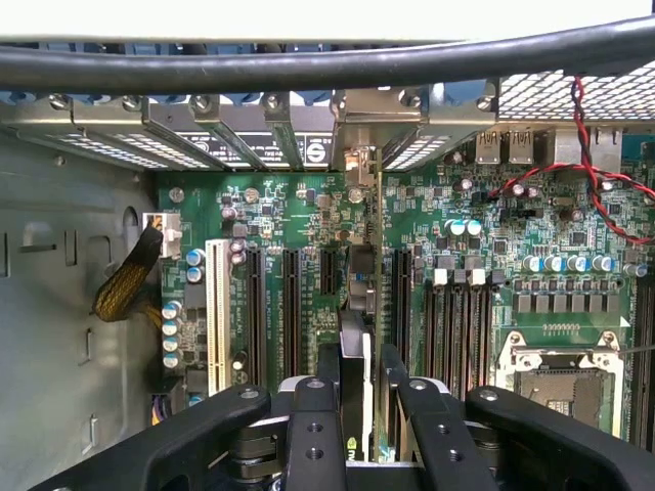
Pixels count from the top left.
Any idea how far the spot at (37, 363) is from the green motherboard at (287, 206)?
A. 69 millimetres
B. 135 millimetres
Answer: B
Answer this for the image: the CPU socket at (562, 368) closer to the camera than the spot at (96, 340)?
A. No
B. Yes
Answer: A
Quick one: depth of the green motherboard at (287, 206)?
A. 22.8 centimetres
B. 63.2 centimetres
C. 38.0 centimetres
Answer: A
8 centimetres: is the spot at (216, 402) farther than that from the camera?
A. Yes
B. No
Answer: A
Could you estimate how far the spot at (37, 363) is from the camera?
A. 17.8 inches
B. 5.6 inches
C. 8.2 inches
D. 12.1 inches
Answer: B
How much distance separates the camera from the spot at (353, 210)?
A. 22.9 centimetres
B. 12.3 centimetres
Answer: A
